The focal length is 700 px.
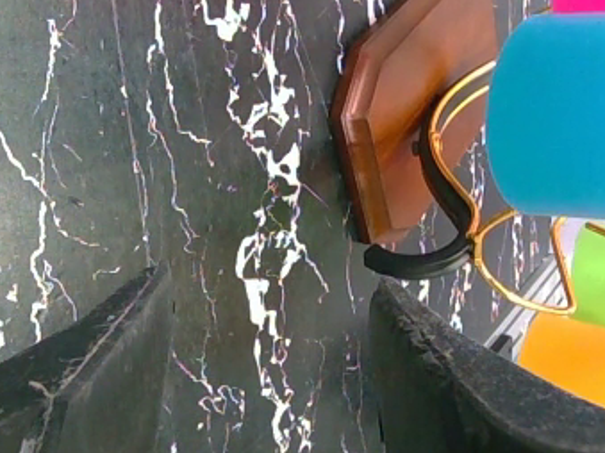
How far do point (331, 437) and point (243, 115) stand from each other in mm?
220

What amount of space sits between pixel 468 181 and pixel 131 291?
1.553 ft

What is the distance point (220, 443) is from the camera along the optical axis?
34.1 cm

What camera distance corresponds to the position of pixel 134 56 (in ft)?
0.847

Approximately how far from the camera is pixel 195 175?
29.7 cm

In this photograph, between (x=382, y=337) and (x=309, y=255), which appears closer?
(x=382, y=337)

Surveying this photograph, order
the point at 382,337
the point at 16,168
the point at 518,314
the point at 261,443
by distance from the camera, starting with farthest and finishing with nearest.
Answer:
the point at 518,314, the point at 261,443, the point at 16,168, the point at 382,337

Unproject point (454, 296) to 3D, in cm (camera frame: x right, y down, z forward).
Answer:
(12.4, 5.7, 58.1)

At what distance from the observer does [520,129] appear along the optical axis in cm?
26.1

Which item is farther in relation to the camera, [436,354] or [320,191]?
[320,191]

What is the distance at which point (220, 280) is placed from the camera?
32.2cm

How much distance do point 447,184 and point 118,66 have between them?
18.5 cm

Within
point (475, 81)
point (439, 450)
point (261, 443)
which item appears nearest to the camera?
point (439, 450)

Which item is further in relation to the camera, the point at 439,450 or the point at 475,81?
the point at 475,81

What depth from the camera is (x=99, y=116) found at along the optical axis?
25.0cm

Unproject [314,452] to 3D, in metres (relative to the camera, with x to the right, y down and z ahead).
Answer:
(0.007, 0.134, 0.423)

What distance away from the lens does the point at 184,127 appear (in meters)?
0.287

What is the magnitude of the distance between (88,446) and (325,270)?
317 mm

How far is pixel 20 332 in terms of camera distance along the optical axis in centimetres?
23.6

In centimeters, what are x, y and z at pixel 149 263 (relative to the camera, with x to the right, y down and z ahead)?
(-6.2, 1.5, 28.2)

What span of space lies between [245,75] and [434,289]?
28.6cm

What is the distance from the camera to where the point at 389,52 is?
0.389 metres

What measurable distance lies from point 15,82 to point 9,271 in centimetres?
6.2
